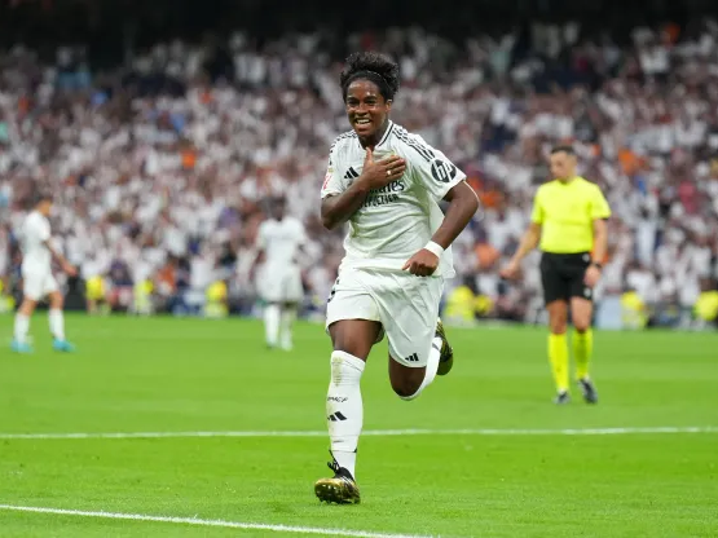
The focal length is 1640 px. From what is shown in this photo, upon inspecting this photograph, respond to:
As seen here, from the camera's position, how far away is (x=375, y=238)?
9109 millimetres

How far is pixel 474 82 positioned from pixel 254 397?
85.0ft

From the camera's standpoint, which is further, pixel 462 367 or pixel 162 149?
pixel 162 149

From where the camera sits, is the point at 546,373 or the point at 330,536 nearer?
the point at 330,536

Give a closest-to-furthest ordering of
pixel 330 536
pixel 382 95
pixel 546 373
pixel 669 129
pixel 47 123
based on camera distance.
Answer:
1. pixel 330 536
2. pixel 382 95
3. pixel 546 373
4. pixel 669 129
5. pixel 47 123

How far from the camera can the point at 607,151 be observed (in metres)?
37.7

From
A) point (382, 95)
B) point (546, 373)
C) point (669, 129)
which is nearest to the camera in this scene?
point (382, 95)

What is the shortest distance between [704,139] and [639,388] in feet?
65.6

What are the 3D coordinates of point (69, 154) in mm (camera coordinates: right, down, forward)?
(-7877, -3112, 44484)

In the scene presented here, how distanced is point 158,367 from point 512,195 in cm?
1816

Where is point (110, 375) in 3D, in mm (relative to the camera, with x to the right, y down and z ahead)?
(-2982, 1281, 19647)

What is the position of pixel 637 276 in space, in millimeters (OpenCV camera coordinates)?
(5934, 152, 34895)

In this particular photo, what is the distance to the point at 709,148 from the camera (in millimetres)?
37016

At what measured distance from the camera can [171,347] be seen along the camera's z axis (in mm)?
25928

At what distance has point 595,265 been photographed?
50.5 feet

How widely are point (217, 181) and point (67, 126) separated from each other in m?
5.88

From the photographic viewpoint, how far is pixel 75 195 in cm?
4314

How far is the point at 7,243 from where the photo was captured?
138ft

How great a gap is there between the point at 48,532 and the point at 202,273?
32.9 meters

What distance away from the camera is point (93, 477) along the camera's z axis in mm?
10003

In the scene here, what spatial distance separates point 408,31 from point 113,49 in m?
8.99

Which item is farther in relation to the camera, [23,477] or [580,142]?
[580,142]

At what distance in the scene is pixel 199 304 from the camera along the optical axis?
40445mm
